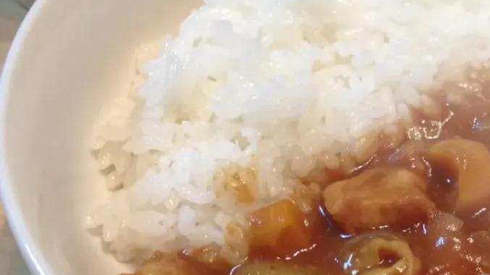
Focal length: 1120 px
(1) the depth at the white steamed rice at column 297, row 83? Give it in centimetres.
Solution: 30.3 centimetres
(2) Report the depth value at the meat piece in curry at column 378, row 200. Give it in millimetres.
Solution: 277 millimetres
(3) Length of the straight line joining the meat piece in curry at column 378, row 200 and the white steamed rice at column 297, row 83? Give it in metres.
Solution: 0.045 metres
